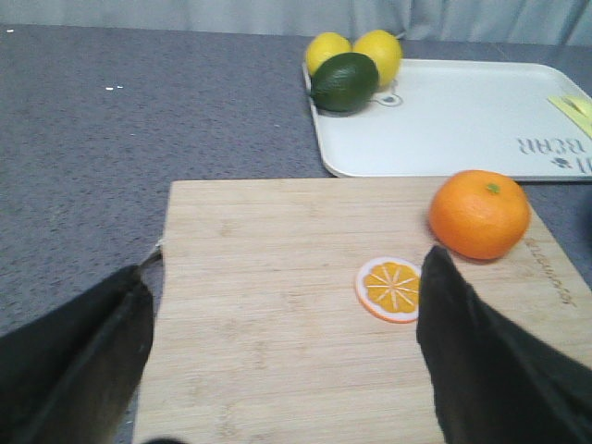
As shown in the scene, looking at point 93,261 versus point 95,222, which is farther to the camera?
point 95,222

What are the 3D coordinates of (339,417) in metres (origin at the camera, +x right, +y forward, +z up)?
(0.025, 0.268, -0.127)

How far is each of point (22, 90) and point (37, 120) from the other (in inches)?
2.84

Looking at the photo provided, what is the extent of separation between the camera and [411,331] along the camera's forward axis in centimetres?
31.4

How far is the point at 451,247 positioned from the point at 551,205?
6.03 inches

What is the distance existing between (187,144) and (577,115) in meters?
0.48

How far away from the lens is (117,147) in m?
0.46

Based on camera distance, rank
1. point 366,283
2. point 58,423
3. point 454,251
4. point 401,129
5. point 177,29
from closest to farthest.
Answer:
point 58,423
point 366,283
point 454,251
point 401,129
point 177,29

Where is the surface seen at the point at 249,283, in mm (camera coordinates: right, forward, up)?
(-35, 332, -60)

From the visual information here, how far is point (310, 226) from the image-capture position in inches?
14.94

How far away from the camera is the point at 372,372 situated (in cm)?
29.0

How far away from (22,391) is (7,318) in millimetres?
296

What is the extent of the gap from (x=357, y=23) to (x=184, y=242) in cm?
51.5

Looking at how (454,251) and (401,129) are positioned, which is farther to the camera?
(401,129)

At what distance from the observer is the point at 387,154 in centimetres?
48.8

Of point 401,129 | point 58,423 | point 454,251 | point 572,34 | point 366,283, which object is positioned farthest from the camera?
point 572,34

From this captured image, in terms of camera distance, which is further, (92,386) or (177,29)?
(177,29)

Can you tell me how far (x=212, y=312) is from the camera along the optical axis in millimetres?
312

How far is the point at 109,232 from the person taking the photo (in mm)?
374

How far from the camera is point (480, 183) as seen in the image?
0.35 metres

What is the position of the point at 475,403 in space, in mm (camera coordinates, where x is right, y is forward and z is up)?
(33, 86, -38)

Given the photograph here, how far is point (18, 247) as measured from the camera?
1.165ft

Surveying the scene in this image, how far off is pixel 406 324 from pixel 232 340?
12.0 cm
